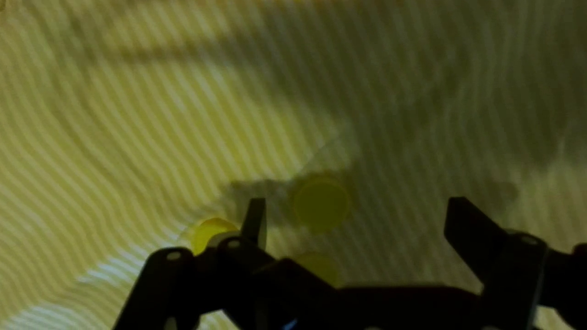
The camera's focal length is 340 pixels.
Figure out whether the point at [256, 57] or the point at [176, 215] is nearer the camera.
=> The point at [256, 57]
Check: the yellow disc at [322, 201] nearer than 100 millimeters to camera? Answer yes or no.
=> No
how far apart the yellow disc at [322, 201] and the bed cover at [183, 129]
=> Approximately 85 millimeters
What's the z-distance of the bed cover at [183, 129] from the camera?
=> Approximately 178 millimeters
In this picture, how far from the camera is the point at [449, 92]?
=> Approximately 163 millimeters
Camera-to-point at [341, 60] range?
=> Approximately 162 millimeters
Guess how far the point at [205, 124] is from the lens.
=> Approximately 177 millimeters
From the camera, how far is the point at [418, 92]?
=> Approximately 164 millimeters
